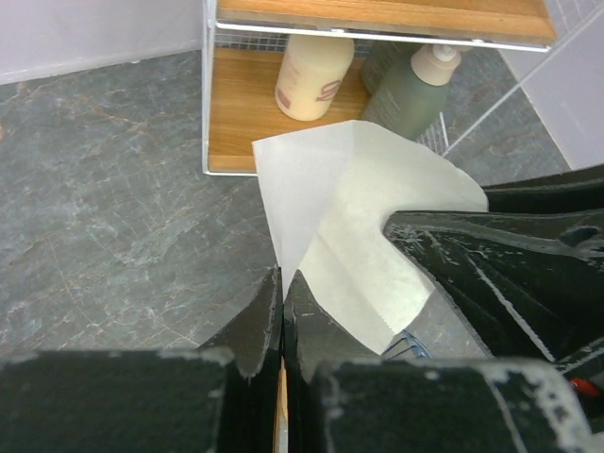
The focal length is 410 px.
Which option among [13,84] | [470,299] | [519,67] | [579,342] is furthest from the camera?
[519,67]

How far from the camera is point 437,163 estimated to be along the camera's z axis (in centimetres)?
15.5

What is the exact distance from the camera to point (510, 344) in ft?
0.478

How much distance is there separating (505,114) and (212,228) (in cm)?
50.4

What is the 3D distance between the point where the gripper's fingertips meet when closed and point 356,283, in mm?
35

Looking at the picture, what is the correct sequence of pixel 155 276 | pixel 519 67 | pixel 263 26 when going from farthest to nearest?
pixel 519 67 > pixel 155 276 > pixel 263 26

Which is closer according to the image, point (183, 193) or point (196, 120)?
point (183, 193)

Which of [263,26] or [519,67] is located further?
[519,67]

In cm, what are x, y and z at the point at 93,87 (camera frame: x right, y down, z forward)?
(-27.0, -18.1, 51.7)

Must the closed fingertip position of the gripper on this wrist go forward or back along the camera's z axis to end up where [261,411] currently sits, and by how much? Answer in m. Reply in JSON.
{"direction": "back", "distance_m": 0.101}

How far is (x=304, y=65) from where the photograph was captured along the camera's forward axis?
460 millimetres

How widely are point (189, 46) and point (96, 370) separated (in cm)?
61.3

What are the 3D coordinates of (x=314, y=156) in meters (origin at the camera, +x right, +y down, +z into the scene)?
(0.005, -0.028, 0.161)

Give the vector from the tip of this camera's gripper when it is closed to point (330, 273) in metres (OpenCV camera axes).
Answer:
(0.018, 0.000, 0.015)

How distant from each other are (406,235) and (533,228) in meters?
0.045

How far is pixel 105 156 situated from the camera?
0.490 meters

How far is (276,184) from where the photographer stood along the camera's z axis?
16.3 cm

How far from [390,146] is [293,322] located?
0.088m

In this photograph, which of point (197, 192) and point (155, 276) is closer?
point (155, 276)

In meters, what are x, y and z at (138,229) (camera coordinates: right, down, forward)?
(-0.192, 0.004, 0.471)

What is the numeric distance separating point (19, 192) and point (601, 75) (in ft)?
2.687

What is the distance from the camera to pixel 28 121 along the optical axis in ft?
1.584

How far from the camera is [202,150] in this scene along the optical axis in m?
0.523

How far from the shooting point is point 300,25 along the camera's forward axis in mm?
310

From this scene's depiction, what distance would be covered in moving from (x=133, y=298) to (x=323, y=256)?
0.352m

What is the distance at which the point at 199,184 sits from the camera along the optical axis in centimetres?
50.7

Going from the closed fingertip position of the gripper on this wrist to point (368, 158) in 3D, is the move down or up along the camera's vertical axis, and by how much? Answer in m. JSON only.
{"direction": "up", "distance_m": 0.045}
